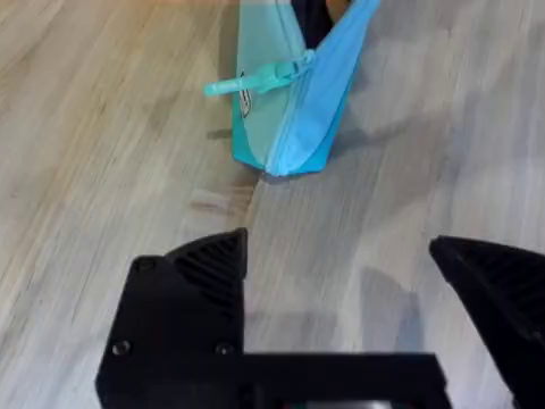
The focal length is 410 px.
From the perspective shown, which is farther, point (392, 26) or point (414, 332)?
point (392, 26)

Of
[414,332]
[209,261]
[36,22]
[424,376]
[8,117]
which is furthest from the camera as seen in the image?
[36,22]

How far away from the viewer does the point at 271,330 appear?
0.993 ft

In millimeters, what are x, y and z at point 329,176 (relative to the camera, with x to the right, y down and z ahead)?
(47, -23, 345)

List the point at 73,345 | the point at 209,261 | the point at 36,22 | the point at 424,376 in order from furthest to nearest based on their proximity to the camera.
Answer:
the point at 36,22
the point at 73,345
the point at 209,261
the point at 424,376

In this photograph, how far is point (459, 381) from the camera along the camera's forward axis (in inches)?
11.95

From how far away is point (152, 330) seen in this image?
0.368 feet

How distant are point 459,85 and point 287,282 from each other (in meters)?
0.238

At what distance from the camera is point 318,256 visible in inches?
12.71

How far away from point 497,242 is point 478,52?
0.181 m

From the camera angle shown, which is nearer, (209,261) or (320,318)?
(209,261)

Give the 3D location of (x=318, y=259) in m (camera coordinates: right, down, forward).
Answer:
(0.035, 0.043, 0.322)

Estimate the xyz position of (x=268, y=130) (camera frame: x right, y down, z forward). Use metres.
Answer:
(-0.003, -0.052, 0.290)

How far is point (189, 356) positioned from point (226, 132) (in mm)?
266

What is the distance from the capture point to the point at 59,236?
1.017 ft

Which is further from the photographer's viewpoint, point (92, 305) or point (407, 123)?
point (407, 123)

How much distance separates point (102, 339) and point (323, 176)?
0.210 metres

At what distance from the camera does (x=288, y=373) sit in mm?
93

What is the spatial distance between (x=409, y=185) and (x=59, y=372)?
30.1 centimetres

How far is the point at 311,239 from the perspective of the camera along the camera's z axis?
0.327 metres

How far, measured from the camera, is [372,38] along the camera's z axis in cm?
39.2

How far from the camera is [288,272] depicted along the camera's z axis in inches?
12.48

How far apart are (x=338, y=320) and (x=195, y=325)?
8.46 inches
